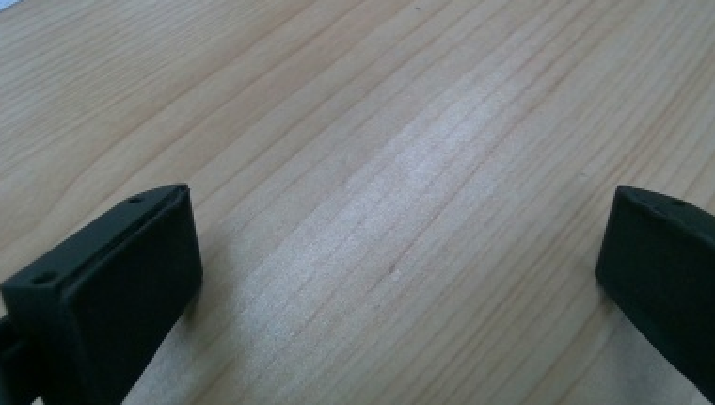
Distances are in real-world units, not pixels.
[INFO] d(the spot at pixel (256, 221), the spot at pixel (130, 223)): 4 cm
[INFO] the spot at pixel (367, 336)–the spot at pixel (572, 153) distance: 7 cm
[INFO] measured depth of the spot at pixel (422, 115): 11 cm
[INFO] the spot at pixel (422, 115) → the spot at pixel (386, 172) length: 2 cm
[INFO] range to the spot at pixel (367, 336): 9 cm
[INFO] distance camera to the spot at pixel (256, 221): 10 cm
